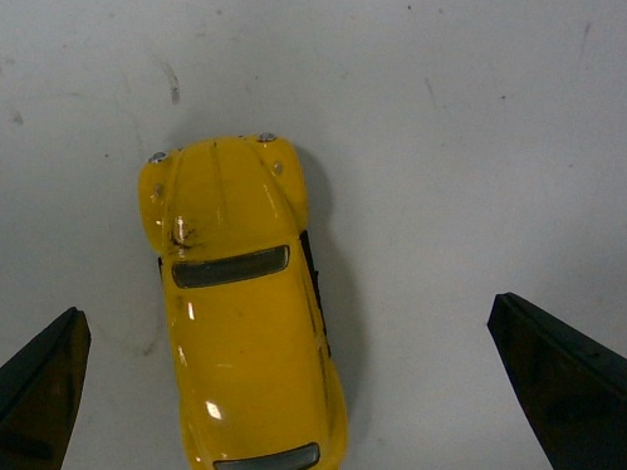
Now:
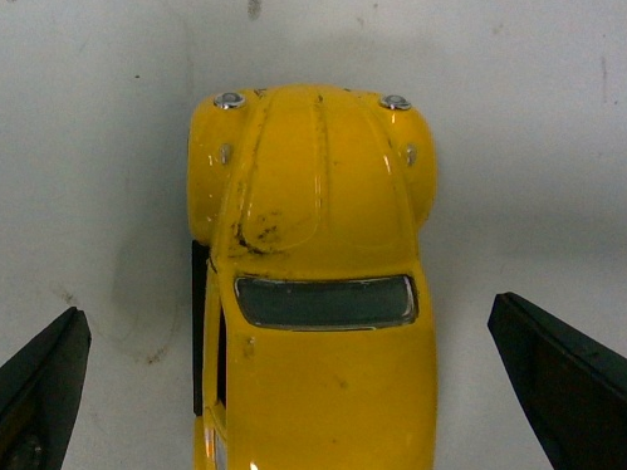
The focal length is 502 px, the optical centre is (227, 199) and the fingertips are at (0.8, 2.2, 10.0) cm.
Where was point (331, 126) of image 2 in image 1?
[220, 159]
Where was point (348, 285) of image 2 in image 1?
[246, 258]
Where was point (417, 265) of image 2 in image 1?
[293, 238]
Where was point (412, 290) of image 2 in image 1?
[288, 253]
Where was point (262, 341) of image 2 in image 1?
[187, 297]
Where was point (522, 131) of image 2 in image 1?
[380, 140]
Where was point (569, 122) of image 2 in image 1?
[414, 127]
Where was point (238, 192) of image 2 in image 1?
[168, 212]
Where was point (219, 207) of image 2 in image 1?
[160, 226]
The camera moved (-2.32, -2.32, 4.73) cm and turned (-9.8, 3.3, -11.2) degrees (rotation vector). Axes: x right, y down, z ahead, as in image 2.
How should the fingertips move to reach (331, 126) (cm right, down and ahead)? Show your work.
Match in image 1: (220, 159)
Lens distortion: small
Corrected for the turn = (220, 159) rotated by (9.8, -3.3, 11.2) degrees = (207, 67)
Shift in x = 207 - 331 = -124 px
Pixels from centre = 207 - 227 = -20 px
Depth = (focal length · move right - pixels from centre · move ahead) / shift = (502 · (-2.32) - (-20) · 4.73) / (-124) = (-1164.64 - (-94.6)) / (-124) = -1070.04 / (-124) = 8.6 cm
Right of the camera = (x - centre x) · depth / focal length = (331 - 227) · 8.6 / 502 = 1.8 cm
Down from the camera = (y - centre y) · depth / focal length = (126 - 199) · 8.6 / 502 = -1.3 cm
From the fingertips = (right, down, depth) - fingertips = (1.8, -1.3, 8.6) - (0.8, 2.2, 10.0) = (1.0, -3.5, -1.4) cm
Between the fingers? no
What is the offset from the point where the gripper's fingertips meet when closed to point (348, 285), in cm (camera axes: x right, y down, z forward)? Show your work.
Match in image 1: (246, 258)
Lens distortion: small
Corrected for the turn = (246, 258) rotated by (9.8, -3.3, 11.2) degrees = (214, 172)
Shift in x = 214 - 348 = -134 px
Pixels from centre = 214 - 227 = -13 px
Depth = (focal length · move right - pixels from centre · move ahead) / shift = (502 · (-2.32) - (-13) · 4.73) / (-134) = (-1164.64 - (-61.49)) / (-134) = -1103.15 / (-134) = 8.2 cm
Right of the camera = (x - centre x) · depth / focal length = (348 - 227) · 8.2 / 502 = 2.0 cm
Down from the camera = (y - centre y) · depth / focal length = (285 - 199) · 8.2 / 502 = 1.4 cm
From the fingertips = (right, down, depth) - fingertips = (2.0, 1.4, 8.2) - (0.8, 2.2, 10.0) = (1.2, -0.8, -1.8) cm
Between the fingers? maybe
